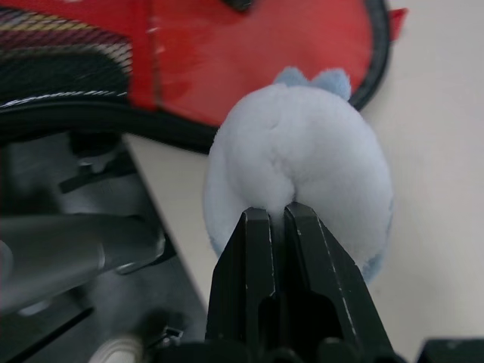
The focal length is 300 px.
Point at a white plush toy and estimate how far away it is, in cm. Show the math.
Location: (293, 143)
Edges: (211, 149), (390, 182)
Apparent size = √((390 - 211)² + (182 - 149)²) = 182 px
True size ≈ 6.2 cm
Depth = focal length · true size / apparent size = 300 · 6.2 / 182 = 10.2 cm
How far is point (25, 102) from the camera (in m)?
0.167
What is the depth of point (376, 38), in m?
0.220
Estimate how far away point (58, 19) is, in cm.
17.5
